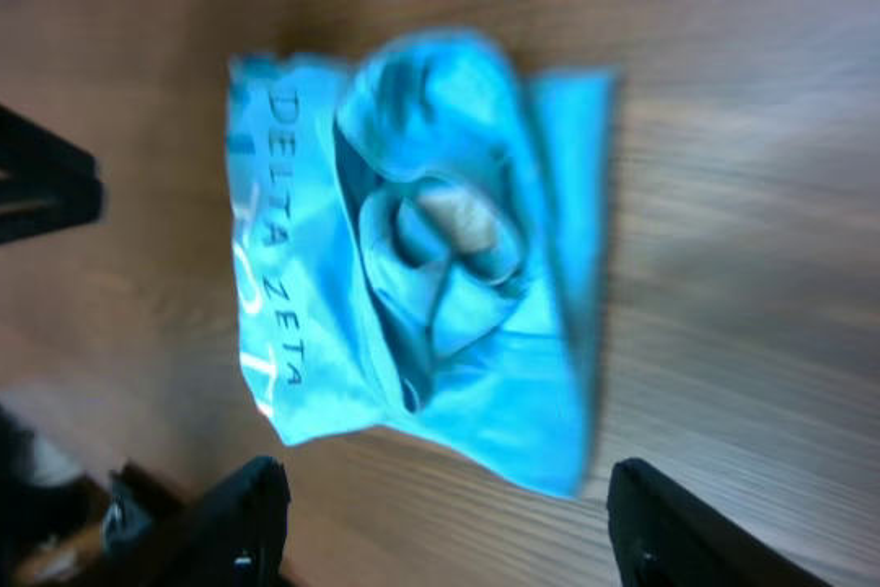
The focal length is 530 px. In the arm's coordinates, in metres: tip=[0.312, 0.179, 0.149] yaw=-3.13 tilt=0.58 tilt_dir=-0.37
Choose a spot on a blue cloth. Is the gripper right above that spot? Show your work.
Blue cloth: pixel (421, 308)
Spot straight below the gripper: (640, 305)
Error right in the image ≈ -0.075 m
Error up in the image ≈ 0.001 m
Image right, in the arm's axes = (cos(yaw), sin(yaw)) = (cos(-3.13), sin(-3.13)) = (-1.000, -0.012)
Image up, in the arm's axes = (-sin(yaw), cos(yaw)) = (0.012, -1.000)
Move = error right · image right + error up · image up = -0.075 · (-1.000, -0.012) + 0.001 · (0.012, -1.000) = (0.075, 0.000) m
New position = tip + move = (0.312, 0.179) + (0.075, 0.000) = (0.387, 0.179) m
Length of the move = √(0.075² + 0.000²) = 0.075 m
Lined up (within 0.02 m)? 0.075 ≥ 0.02, so no
